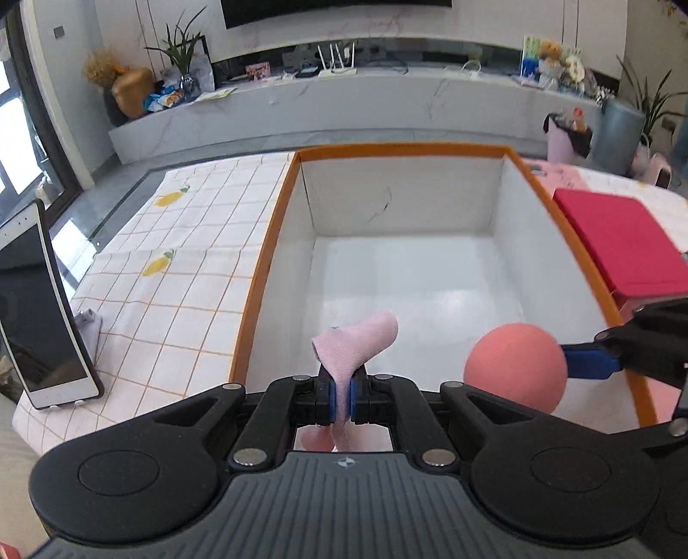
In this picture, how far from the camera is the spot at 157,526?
3.5cm
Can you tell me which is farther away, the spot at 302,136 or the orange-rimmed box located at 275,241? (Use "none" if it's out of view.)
the spot at 302,136
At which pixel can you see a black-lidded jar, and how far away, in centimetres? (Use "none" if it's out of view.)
none
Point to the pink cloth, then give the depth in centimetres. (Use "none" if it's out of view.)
361,344, 13.1cm
